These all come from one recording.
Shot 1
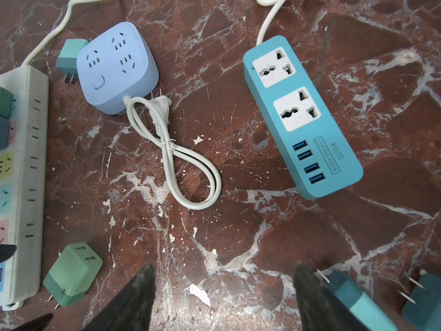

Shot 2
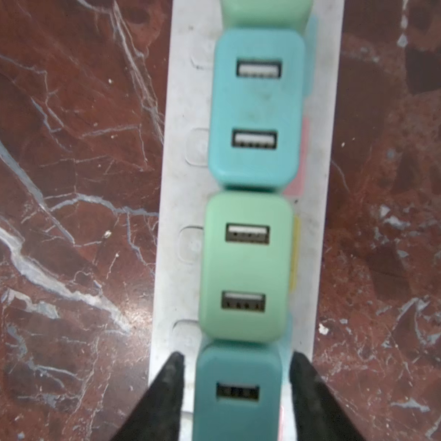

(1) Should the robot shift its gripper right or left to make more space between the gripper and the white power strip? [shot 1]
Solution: right
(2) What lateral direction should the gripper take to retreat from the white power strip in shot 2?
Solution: left
